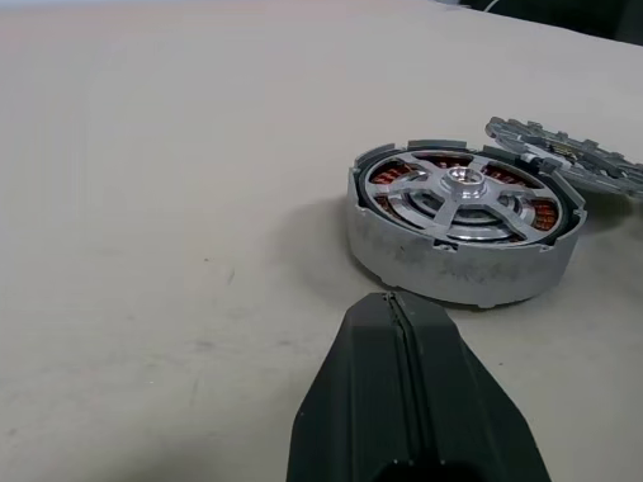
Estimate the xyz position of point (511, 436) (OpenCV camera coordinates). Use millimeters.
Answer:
(24, 24, 60)

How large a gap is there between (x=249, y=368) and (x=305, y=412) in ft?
0.27

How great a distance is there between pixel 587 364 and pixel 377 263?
7.6 centimetres

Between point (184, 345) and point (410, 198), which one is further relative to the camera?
point (410, 198)

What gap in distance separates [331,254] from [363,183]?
31 millimetres

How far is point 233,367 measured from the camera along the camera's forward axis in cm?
14.6

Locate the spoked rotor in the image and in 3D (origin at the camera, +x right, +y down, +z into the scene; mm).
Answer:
[463, 199], at (53, -15, 187)

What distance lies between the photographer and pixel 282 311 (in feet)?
0.55

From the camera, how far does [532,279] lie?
16.7 centimetres

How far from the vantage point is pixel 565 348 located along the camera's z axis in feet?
0.52

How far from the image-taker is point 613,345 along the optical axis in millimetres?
158

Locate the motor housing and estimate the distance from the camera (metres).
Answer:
(448,259), 0.162 metres

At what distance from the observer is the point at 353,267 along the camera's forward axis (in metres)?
0.19

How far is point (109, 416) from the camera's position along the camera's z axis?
0.13 metres

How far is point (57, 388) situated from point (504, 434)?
123mm

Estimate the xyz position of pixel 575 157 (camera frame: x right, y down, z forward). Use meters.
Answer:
(0.115, -0.038, 0.225)

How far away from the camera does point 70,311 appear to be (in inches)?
6.49

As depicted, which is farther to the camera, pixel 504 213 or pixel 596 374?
pixel 504 213
